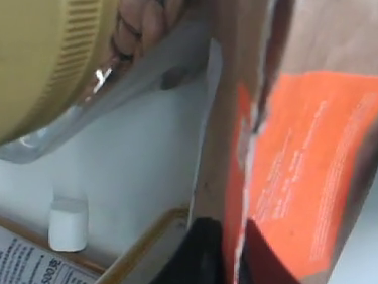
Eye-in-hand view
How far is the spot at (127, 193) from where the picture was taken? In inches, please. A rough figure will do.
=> 12 inches
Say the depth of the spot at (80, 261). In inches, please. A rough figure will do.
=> 12 inches
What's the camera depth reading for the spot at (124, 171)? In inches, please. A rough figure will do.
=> 11 inches
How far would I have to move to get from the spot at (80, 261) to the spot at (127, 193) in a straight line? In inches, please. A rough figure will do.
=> 2 inches
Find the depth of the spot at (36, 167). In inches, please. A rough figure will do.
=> 12 inches
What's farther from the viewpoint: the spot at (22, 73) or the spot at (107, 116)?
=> the spot at (107, 116)
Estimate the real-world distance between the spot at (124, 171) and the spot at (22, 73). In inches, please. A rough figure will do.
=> 7 inches
